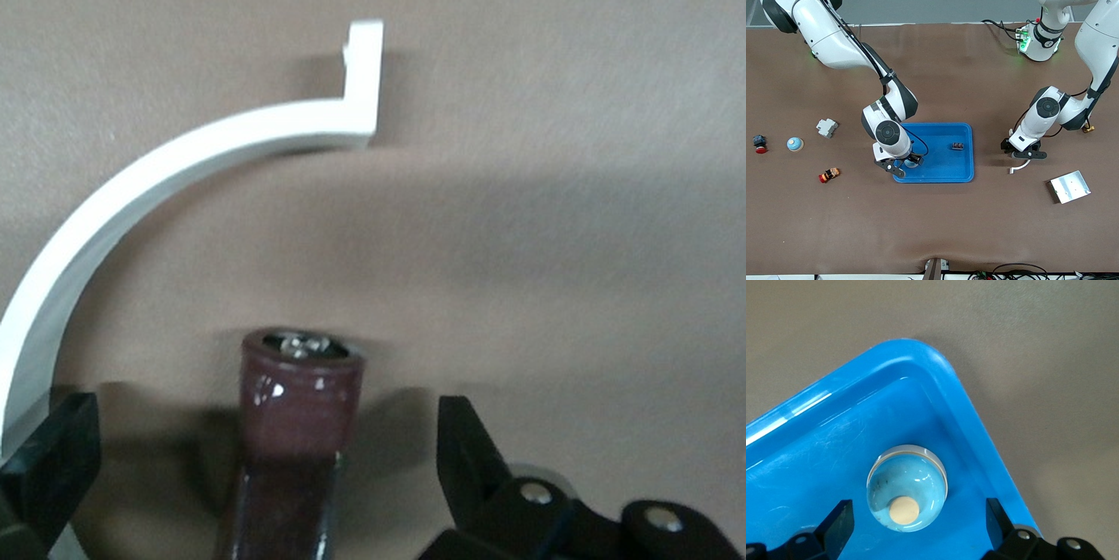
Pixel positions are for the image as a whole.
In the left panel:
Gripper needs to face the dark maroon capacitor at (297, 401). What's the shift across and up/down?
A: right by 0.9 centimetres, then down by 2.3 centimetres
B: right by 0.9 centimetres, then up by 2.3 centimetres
B
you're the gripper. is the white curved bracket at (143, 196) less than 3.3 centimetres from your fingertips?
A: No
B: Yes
A
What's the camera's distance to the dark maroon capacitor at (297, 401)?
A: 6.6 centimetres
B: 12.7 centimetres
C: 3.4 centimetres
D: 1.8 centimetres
B
